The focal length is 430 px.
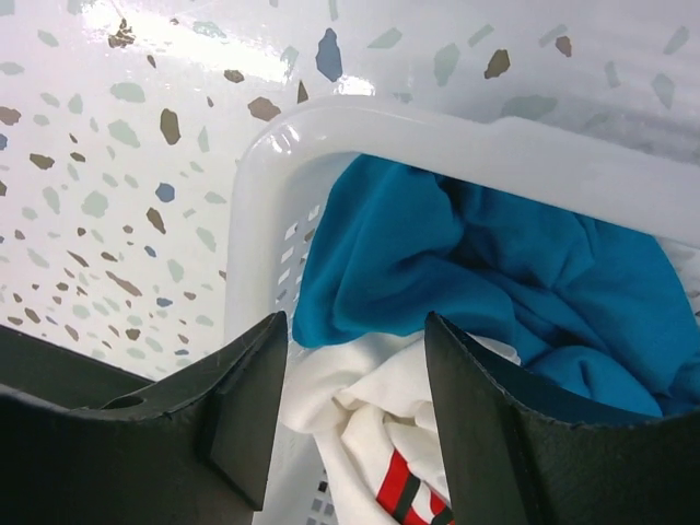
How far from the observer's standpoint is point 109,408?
0.228 feet

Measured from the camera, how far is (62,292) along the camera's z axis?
0.36m

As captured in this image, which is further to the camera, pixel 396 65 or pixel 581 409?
pixel 396 65

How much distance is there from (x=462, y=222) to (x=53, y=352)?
1.442 feet

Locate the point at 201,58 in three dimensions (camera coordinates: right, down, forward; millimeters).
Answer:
(-78, -104, 210)

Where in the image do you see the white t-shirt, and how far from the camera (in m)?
[372,421], 0.229 m

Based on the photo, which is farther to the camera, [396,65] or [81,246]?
[81,246]

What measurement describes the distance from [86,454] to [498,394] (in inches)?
2.49

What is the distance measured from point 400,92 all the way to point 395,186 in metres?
0.08

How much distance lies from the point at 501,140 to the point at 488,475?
6.9 cm

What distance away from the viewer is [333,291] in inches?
6.22

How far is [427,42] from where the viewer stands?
7.15 inches

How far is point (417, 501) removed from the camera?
211 mm

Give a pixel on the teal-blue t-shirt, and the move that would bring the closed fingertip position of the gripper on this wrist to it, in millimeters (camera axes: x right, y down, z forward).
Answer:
(438, 252), offset (33, -25, 24)

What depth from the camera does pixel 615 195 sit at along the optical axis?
3.78 inches

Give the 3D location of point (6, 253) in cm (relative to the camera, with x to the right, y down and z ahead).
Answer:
(-28.9, -1.3, 34.9)

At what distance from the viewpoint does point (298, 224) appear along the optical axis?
142mm

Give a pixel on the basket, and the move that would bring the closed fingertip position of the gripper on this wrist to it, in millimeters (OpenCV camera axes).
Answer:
(459, 137), offset (24, -48, -52)

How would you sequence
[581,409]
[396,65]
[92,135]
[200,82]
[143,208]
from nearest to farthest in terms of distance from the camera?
[581,409]
[396,65]
[200,82]
[92,135]
[143,208]

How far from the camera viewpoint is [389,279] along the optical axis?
15.5cm
